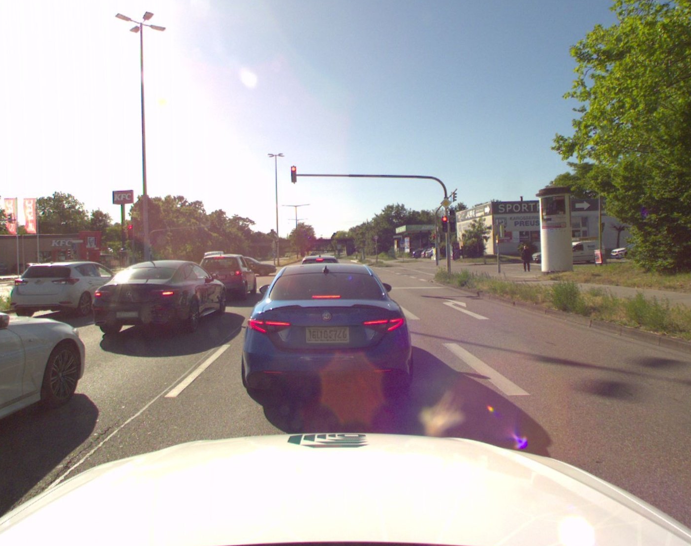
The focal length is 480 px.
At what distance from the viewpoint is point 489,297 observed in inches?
635

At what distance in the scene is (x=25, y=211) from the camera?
51.5 metres

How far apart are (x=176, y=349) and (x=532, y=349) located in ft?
18.5

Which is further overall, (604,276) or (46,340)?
(604,276)

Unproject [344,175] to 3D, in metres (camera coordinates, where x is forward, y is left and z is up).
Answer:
(24.65, 0.17, 5.03)

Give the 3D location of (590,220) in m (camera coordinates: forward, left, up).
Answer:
(56.36, -27.86, 6.09)

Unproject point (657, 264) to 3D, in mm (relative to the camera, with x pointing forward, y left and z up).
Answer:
(15872, -9920, 317)

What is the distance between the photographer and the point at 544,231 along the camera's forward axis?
23119mm

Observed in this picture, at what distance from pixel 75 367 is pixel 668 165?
1564cm

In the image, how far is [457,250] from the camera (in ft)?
184

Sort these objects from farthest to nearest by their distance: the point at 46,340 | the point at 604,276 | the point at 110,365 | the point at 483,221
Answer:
the point at 483,221 > the point at 604,276 > the point at 110,365 > the point at 46,340

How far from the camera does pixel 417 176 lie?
81.5ft

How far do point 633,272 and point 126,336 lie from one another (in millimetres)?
16668

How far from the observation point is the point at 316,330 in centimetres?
482

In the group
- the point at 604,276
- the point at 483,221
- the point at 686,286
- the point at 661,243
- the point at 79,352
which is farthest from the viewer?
the point at 483,221

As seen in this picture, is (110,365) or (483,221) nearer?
(110,365)

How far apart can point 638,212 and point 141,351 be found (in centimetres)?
1613

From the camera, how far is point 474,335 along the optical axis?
9.09 metres

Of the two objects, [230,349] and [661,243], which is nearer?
[230,349]

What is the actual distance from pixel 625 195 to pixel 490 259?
120ft

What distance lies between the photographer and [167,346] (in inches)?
311

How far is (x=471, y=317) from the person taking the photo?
11.6m

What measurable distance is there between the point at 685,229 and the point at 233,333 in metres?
13.9
